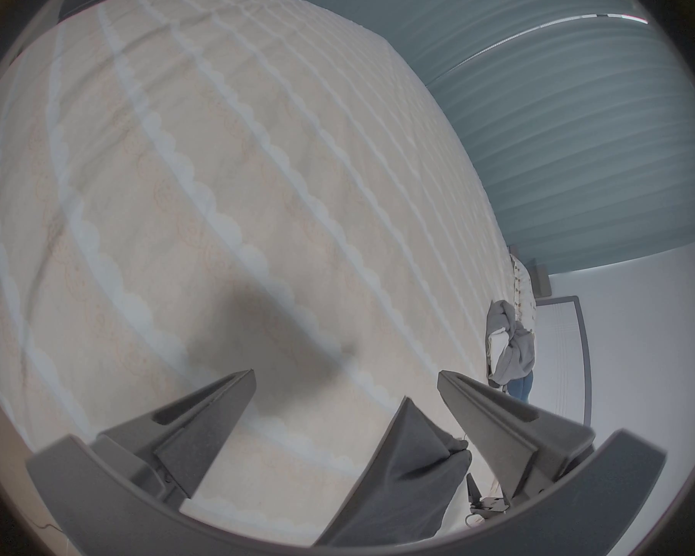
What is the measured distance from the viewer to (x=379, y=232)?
8.67 inches

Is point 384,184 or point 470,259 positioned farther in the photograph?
point 470,259

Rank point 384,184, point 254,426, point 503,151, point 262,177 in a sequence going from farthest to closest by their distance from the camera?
point 503,151 → point 384,184 → point 262,177 → point 254,426

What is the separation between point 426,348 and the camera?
0.25 m

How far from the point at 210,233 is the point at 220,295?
0.04 metres

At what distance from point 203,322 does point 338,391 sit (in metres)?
0.12

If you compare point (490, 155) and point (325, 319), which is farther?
point (490, 155)

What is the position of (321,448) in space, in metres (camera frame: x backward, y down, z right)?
(-0.131, 0.140, -0.021)

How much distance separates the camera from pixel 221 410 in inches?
2.35

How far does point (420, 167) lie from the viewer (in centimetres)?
33.7

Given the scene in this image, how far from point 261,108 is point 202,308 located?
188 millimetres

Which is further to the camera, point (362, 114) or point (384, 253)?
point (362, 114)

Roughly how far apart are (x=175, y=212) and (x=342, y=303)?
14.4 centimetres

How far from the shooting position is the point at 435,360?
0.26m

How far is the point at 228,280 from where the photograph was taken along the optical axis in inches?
4.56

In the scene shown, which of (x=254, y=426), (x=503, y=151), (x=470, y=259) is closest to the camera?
(x=254, y=426)

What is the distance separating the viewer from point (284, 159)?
0.514 feet

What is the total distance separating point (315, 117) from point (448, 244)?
30.4 centimetres

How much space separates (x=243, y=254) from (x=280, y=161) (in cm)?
9.0

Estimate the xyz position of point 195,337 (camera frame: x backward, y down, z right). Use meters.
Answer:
(-0.097, 0.035, -0.090)

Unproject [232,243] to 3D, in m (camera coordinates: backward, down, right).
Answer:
(-0.121, -0.023, -0.077)

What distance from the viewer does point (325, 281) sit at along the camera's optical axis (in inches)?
6.46

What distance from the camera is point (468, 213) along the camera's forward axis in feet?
1.67
